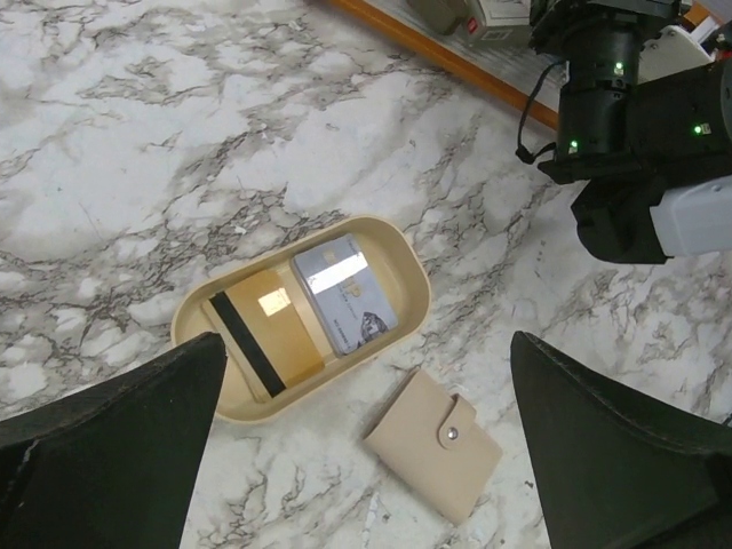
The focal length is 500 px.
### How far back from the lens is the cream oval tray at (x=415, y=269)? Reply in plain English.
The range from the camera to the cream oval tray at (x=415, y=269) is 16.1 in.

### What's the range from the camera to point (x=333, y=360)? Reply in plain English.
The photo places point (x=333, y=360) at a depth of 15.3 in.

### For this image, determine the depth of point (x=22, y=375). Reply in plain English.
The distance between the lens and point (x=22, y=375) is 12.7 in.

### How distant is the tan card holder at (x=432, y=440) from the cream oval tray at (x=415, y=269)? Reply in plain English.
A straight line from the cream oval tray at (x=415, y=269) to the tan card holder at (x=432, y=440) would be 5.4 in long.

### Tell me how far into the scene the tan card holder at (x=432, y=440) sits, measured from the camera. Reply in plain English.
The tan card holder at (x=432, y=440) is at a depth of 15.3 in.

### Tell me which of point (x=650, y=100) and point (x=350, y=225) is more distant from the lens. Reply in plain English.
Given point (x=650, y=100) and point (x=350, y=225), the farther one from the lens is point (x=350, y=225).

### Based on this photo, what's the distance between point (x=350, y=225) and point (x=143, y=90)? Reply in plain English.
The vector from point (x=350, y=225) to point (x=143, y=90) has a length of 7.6 in.

### Which is the more faraway one, point (x=122, y=431) or point (x=731, y=40)? Reply in plain English.
When point (x=122, y=431) and point (x=731, y=40) are compared by camera distance, the farther is point (x=731, y=40).

